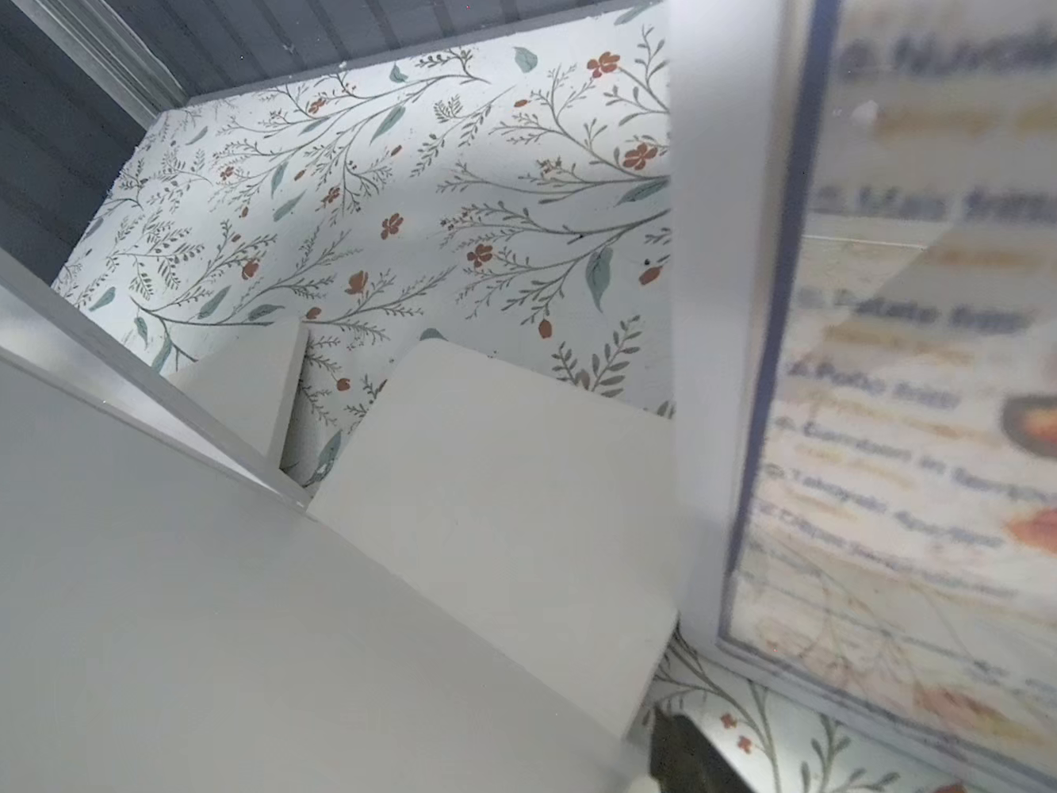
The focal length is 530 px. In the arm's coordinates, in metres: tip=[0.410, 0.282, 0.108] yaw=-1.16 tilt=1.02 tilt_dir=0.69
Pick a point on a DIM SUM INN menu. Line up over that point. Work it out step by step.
DIM SUM INN menu: at (1006, 576)
Spot straight below the gripper: (614, 748)
Error right in the picture ≈ 0.082 m
Error up in the picture ≈ 0.023 m
Picture right, in the arm's axes = (cos(yaw), sin(yaw)) = (cos(-1.16), sin(-1.16)) = (0.399, -0.917)
Picture up, in the arm's axes = (-sin(yaw), cos(yaw)) = (0.917, 0.399)
Move = error right · picture right + error up · picture up = 0.082 · (0.399, -0.917) + 0.023 · (0.917, 0.399) = (0.054, -0.066) m
Target = tip + move = (0.410, 0.282) + (0.054, -0.066) = (0.464, 0.216) m
Length of the move = √(0.054² + (-0.066)²) = 0.085 m
Already lined up (within 0.02 m)? 0.085 ≥ 0.02, so no
